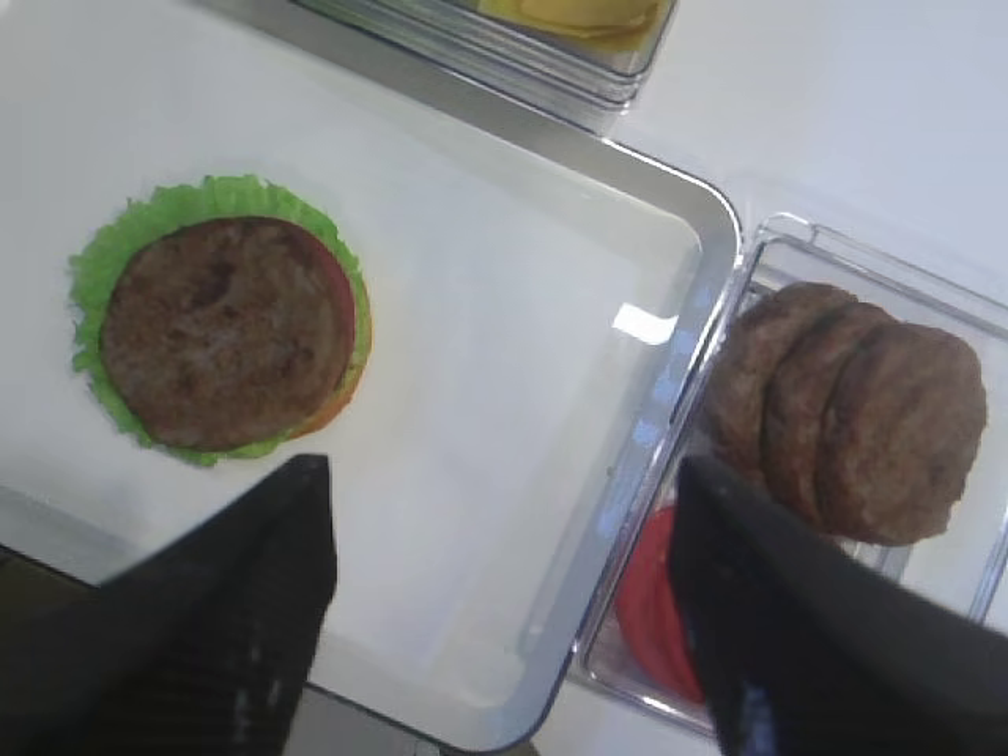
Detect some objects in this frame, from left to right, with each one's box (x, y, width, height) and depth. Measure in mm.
1. white metal tray: [0, 0, 739, 750], 343 mm
2. green lettuce leaf: [71, 175, 299, 291], 315 mm
3. brown burger patty: [101, 217, 252, 235], 299 mm
4. clear plastic container: [298, 0, 378, 131], 310 mm
5. yellow cheese slice: [477, 0, 189, 52], 304 mm
6. clear plastic container: [572, 214, 436, 520], 343 mm
7. red tomato slice: [616, 509, 88, 193], 302 mm
8. brown burger patty: [704, 284, 151, 198], 282 mm
9. brown burger patty: [762, 302, 131, 224], 282 mm
10. brown burger patty: [816, 323, 172, 222], 294 mm

